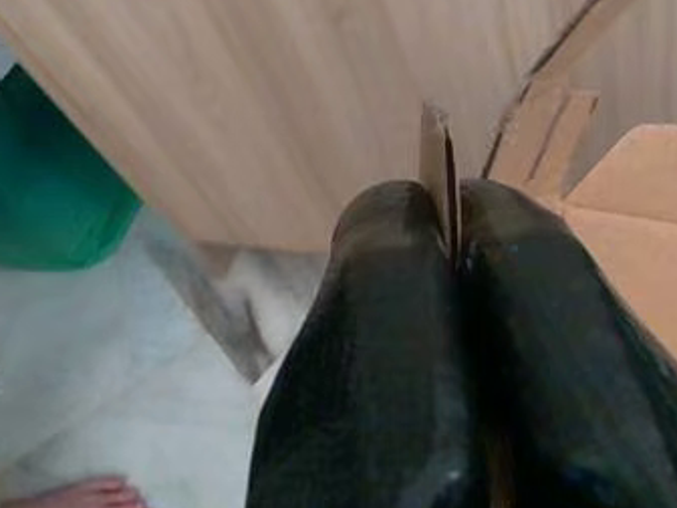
I need the actual distance from the spot at pixel (242, 252) to the spot at pixel (117, 265), not the on-screen one.
Answer: 18.2 centimetres
Let me know how far beyond the spot at pixel (365, 45) the spot at pixel (21, 204) sits along the viewing direction.
Answer: 42.6 centimetres
From where this photo was taken, how far away is the spot at pixel (305, 109)?
Answer: 64.1 centimetres
